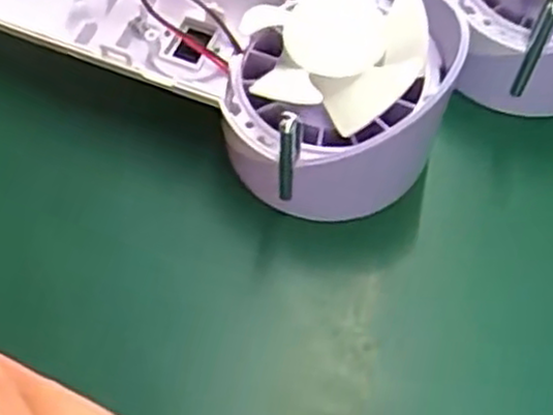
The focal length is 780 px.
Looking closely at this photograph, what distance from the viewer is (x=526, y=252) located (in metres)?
0.260

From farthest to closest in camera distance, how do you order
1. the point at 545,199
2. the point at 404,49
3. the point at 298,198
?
1. the point at 545,199
2. the point at 298,198
3. the point at 404,49

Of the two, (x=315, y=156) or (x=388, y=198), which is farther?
(x=388, y=198)

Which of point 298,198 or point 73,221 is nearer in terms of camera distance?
point 298,198

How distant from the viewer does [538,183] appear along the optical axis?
254mm

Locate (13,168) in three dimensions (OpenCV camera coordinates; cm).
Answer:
(-9.1, -1.4, 26.6)

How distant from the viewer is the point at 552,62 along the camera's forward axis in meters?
0.224

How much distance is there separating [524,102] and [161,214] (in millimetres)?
119

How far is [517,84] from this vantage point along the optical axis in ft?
0.761

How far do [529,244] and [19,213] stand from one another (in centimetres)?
17.3

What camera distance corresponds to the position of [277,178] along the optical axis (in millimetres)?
213

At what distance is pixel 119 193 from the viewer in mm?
260

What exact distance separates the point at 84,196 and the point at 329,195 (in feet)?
0.307

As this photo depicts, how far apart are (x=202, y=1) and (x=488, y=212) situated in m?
0.112

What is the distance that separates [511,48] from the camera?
225 mm

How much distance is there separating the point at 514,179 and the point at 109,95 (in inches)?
5.17

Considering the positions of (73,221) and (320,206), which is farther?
(73,221)

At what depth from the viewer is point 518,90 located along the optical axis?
234mm

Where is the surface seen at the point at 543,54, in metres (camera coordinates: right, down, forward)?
(0.074, -0.043, 0.220)

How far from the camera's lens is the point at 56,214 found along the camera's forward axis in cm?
26.9

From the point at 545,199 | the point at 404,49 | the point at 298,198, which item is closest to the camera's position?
the point at 404,49

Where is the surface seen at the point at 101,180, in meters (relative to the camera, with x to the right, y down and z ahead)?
(-0.059, -0.009, 0.260)
